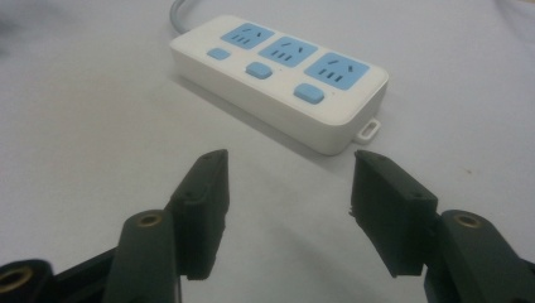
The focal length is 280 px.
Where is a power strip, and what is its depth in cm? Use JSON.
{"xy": [278, 78], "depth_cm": 18.5}
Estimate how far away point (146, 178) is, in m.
0.17
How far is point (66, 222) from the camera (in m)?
0.16
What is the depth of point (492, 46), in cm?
25.1
